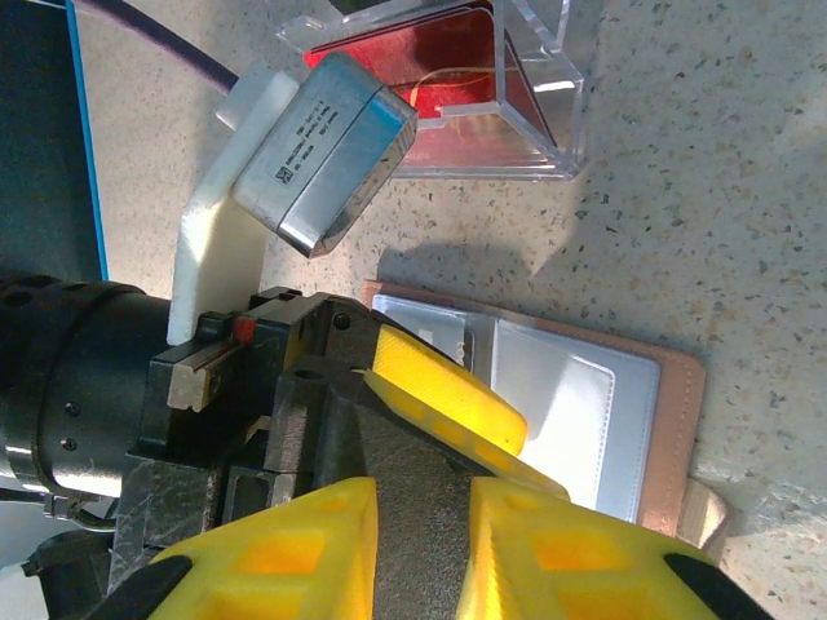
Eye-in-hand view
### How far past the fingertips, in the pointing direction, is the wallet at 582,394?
8 centimetres

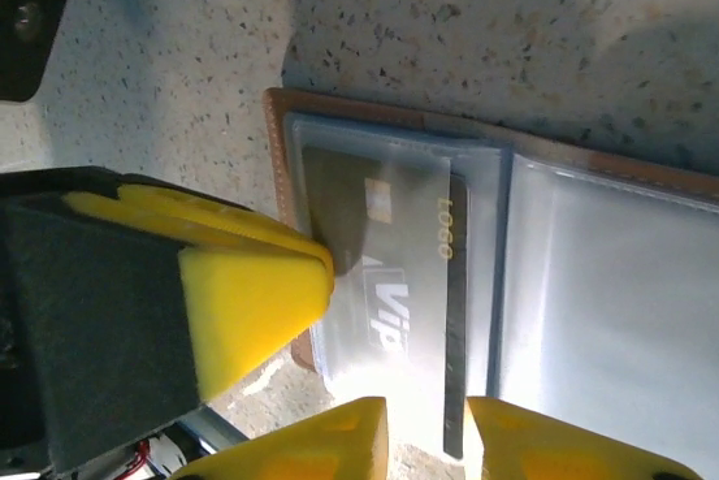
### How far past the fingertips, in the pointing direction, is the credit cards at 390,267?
5 centimetres

